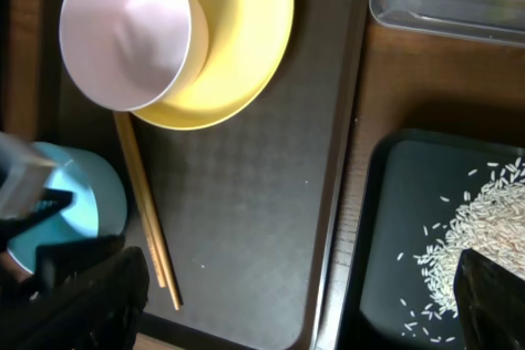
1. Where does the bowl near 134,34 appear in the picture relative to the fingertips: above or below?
above
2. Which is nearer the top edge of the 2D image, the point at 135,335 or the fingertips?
the fingertips
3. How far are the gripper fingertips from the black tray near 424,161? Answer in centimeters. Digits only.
18.8
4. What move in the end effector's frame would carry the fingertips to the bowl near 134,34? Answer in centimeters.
left: 14.2, then up: 3.3, then forward: 24.9
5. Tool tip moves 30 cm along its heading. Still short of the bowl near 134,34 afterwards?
no
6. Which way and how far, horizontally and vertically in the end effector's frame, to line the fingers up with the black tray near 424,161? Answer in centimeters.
right: 9.0, then down: 4.3
